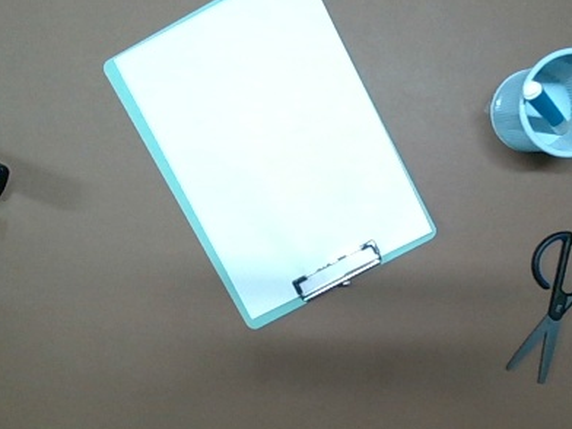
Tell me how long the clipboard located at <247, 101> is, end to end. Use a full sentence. Measured end to end, the clipboard located at <247, 101> is approximately 0.309 m.
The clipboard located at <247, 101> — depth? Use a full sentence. The distance from the camera to the clipboard located at <247, 101> is 0.565 m.
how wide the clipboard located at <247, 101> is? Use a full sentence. The span of the clipboard located at <247, 101> from edge to edge is 0.219 m.
